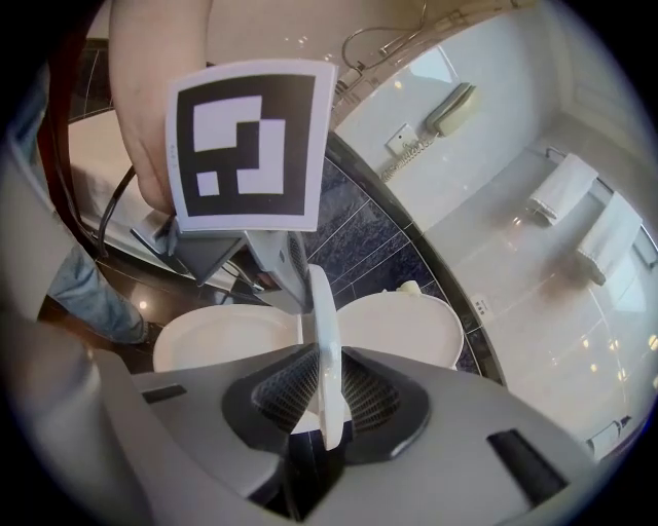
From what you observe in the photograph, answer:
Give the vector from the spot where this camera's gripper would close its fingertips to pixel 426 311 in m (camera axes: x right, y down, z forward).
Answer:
(0.275, 0.066, 0.276)

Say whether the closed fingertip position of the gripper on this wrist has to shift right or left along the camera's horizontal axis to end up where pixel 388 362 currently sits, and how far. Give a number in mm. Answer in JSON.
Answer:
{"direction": "right", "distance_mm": 34}

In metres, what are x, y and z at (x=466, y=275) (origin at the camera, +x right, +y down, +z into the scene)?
(0.501, 0.026, 0.461)

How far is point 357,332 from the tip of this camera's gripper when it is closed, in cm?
41.6

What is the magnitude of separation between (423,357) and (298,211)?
451mm

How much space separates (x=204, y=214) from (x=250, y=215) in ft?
0.09

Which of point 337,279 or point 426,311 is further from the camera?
point 337,279

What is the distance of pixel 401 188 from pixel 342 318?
1.638ft

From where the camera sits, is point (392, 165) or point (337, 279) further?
point (337, 279)

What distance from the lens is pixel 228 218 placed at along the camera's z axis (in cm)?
7.1

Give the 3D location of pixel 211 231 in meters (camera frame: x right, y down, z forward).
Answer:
(-0.067, -0.021, 0.074)

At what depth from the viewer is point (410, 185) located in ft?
1.52

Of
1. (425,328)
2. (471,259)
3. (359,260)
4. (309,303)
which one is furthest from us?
(359,260)

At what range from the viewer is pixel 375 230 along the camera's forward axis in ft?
2.00

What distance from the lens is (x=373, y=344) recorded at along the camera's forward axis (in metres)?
0.43

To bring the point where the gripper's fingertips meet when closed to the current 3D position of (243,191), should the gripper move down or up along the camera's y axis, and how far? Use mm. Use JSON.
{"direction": "up", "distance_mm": 91}

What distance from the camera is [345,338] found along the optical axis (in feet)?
1.61

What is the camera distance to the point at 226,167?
5.7 cm

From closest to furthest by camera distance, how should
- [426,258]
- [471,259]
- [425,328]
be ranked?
[425,328] → [471,259] → [426,258]

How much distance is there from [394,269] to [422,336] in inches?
15.83

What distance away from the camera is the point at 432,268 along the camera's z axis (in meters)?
0.58

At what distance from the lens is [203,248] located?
8.1cm

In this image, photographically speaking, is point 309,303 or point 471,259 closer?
point 309,303

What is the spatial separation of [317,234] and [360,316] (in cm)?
34.0

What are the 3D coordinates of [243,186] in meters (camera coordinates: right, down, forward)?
(-0.042, -0.040, 0.064)

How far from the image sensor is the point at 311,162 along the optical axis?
0.206 ft

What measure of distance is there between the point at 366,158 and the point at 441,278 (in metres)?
0.51
